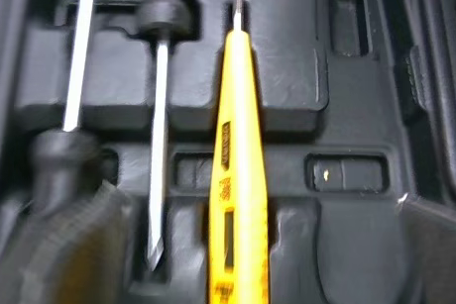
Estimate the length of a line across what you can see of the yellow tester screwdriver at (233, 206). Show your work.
Physical span ~ 1.7 cm
Edge pixels: (210, 206), (266, 206)
Apparent span = 266 - 210 = 56 px
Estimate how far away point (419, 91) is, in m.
0.128
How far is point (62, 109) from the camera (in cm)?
12.2
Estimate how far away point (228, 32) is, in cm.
13.0
